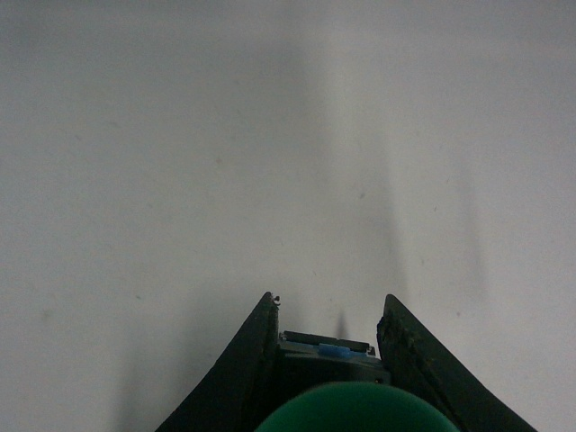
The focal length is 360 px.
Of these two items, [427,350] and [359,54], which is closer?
[427,350]

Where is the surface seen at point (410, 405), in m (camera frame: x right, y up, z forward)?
(0.023, -0.035, 0.070)

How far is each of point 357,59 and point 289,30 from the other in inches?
1.33

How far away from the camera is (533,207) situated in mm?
153

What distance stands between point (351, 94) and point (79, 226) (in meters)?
0.122

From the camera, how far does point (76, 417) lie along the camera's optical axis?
11.4 cm

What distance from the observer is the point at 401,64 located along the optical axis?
6.50 inches

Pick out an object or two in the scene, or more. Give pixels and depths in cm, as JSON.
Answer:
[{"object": "round green cap", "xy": [351, 412], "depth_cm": 6.2}, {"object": "white table", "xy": [270, 135], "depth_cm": 14.9}]

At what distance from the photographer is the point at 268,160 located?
0.478 feet

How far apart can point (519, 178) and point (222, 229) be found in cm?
12.8

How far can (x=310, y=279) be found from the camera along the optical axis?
0.434 ft

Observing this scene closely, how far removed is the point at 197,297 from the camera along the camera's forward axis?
0.128 meters

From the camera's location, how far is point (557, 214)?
153mm

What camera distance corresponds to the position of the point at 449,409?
2.54 inches

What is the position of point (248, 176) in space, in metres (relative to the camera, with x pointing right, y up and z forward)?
(-0.018, 0.019, 0.143)

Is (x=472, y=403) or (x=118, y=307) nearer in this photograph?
(x=472, y=403)

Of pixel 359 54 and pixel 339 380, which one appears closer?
pixel 339 380

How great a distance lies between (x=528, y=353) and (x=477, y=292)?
0.090 feet
